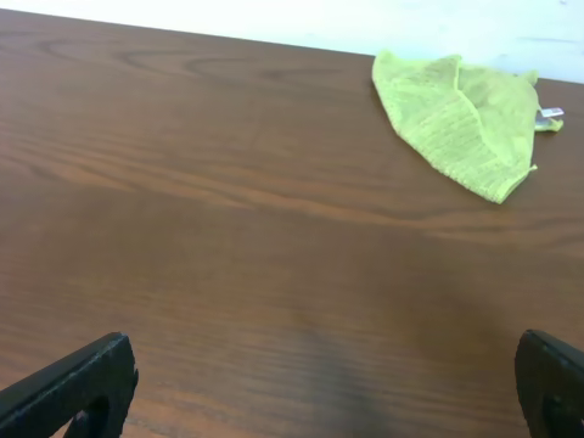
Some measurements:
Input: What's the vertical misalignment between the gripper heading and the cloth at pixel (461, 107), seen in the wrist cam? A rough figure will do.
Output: Up: 7 mm
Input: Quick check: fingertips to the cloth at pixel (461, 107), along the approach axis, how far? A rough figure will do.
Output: About 337 mm
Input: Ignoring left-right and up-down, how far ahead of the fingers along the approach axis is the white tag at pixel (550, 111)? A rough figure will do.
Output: About 372 mm
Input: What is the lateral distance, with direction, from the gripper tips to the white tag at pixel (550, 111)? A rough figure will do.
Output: Right: 253 mm
